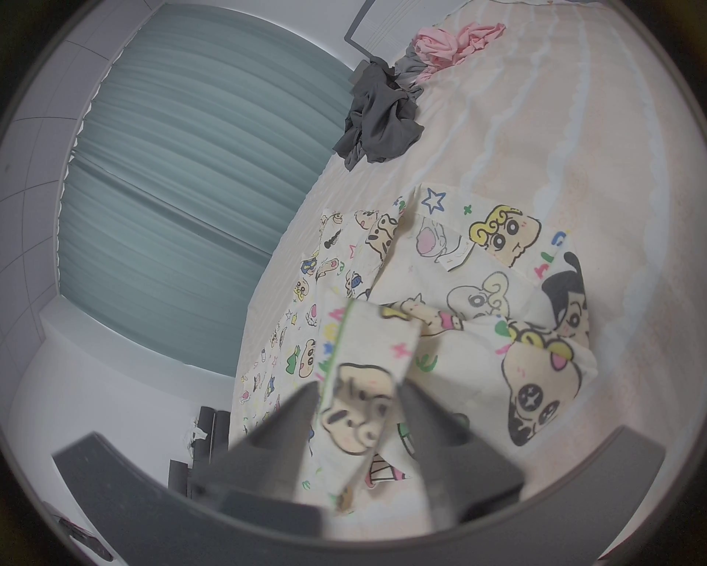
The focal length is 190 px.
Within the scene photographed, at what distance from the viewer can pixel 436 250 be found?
146 millimetres

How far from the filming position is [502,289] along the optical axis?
0.09 meters

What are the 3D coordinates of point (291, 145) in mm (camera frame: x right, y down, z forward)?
(-466, -1032, 1197)

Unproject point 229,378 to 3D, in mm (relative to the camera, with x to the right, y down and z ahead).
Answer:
(-1520, 1174, 1938)

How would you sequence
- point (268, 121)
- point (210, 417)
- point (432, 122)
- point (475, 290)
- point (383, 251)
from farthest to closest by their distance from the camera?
point (210, 417), point (268, 121), point (432, 122), point (383, 251), point (475, 290)

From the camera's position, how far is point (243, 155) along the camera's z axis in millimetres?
1110

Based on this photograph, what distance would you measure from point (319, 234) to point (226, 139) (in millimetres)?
1344

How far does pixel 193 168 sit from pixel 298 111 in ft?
2.92

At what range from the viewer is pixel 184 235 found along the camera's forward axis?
1191 mm

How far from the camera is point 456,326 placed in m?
0.10

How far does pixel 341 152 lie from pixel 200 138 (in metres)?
1.34

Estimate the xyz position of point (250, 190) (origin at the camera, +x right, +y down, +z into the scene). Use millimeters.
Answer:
(-777, -699, 1244)

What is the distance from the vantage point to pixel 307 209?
82.3 cm

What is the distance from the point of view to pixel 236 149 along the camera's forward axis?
1.07 metres

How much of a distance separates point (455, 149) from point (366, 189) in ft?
0.61

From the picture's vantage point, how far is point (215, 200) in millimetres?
1179

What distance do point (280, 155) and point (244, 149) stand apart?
274 millimetres

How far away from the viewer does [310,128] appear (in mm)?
1190

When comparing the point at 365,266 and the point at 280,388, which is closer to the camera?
the point at 365,266

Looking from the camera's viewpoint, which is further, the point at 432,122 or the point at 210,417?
the point at 210,417

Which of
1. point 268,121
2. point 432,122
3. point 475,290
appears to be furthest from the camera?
point 268,121

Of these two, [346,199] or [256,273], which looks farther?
[256,273]
